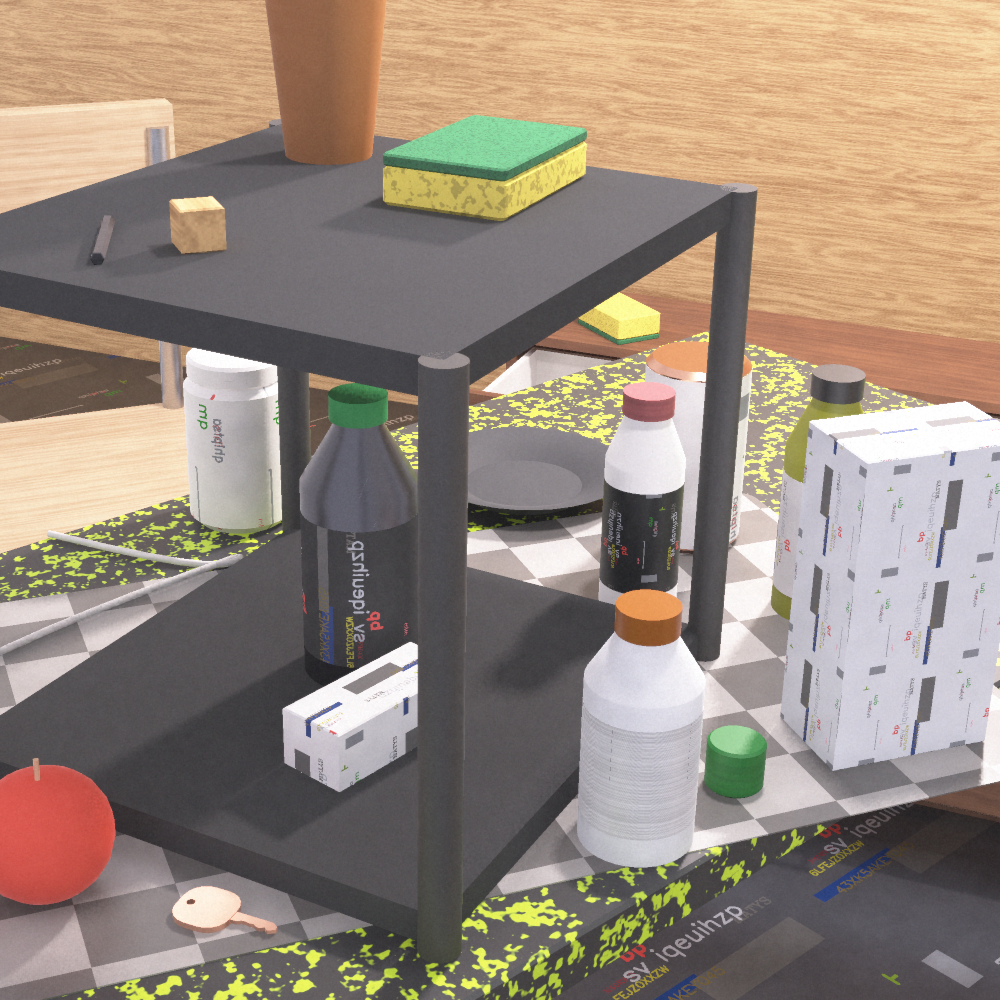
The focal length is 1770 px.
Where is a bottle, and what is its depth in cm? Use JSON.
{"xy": [641, 737], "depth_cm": 79.0}
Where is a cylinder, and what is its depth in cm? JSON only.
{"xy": [735, 761], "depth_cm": 86.2}
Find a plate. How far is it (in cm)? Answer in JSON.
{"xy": [533, 470], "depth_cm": 122.9}
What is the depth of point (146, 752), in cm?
86.9
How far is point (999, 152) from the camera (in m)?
2.960
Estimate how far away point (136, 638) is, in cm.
97.4
